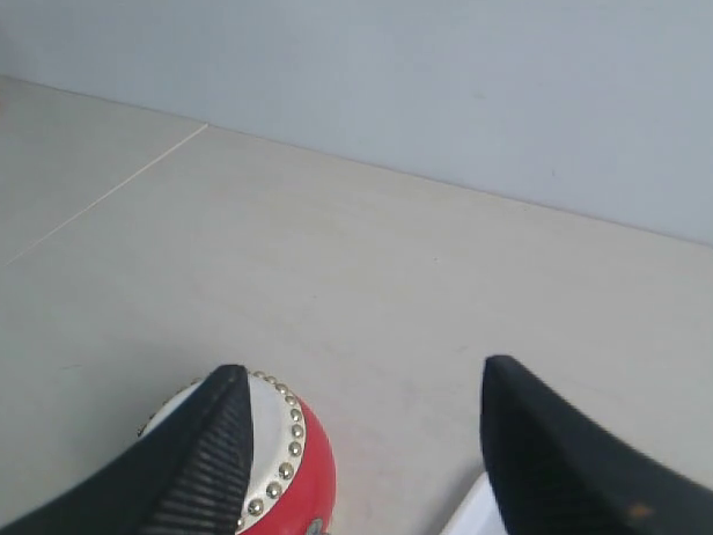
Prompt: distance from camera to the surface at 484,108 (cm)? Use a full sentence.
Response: The depth of the surface at 484,108 is 59.9 cm.

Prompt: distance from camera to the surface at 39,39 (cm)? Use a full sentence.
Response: The depth of the surface at 39,39 is 106.5 cm.

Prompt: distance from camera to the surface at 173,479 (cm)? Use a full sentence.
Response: The depth of the surface at 173,479 is 7.8 cm.

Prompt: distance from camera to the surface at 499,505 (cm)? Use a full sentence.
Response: The depth of the surface at 499,505 is 9.4 cm.

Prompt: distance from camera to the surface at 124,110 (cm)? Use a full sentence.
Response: The depth of the surface at 124,110 is 103.9 cm.

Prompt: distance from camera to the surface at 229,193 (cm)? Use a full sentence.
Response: The depth of the surface at 229,193 is 77.8 cm.

